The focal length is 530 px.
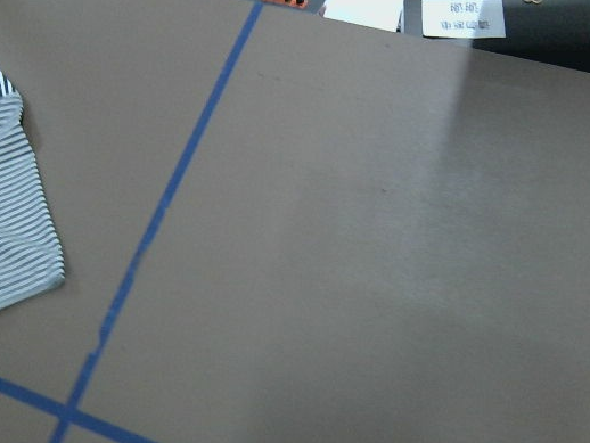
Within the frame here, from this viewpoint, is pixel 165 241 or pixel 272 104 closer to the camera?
pixel 165 241

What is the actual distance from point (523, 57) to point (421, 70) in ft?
0.368

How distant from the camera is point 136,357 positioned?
40.7 centimetres

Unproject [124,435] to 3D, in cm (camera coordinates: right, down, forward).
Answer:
(-12.4, 15.7, 38.6)

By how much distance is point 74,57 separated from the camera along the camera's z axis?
0.524 m

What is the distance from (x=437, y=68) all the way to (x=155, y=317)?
0.326 metres

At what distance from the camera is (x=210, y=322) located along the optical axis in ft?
1.349

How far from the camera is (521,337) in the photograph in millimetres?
383

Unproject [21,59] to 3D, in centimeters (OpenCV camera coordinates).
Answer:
(-27.4, -16.2, 53.0)

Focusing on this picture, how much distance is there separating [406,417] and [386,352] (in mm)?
47

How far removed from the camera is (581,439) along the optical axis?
1.160 feet

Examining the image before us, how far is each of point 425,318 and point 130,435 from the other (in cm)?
23.4

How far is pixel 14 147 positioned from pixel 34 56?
0.344 ft

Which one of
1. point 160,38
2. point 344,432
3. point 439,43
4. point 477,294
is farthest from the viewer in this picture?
point 160,38

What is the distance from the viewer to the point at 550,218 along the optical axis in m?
0.414

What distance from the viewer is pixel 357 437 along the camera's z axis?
1.211 ft

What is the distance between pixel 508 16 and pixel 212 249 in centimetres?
37.5

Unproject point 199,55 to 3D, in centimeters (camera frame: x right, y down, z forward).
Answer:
(-9.1, -16.0, 50.9)

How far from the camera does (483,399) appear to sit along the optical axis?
370mm

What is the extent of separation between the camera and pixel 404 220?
0.426 meters

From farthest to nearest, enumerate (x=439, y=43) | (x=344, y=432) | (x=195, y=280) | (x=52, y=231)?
(x=439, y=43) → (x=52, y=231) → (x=195, y=280) → (x=344, y=432)

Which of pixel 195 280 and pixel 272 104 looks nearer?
pixel 195 280

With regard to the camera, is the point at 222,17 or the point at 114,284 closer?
the point at 114,284
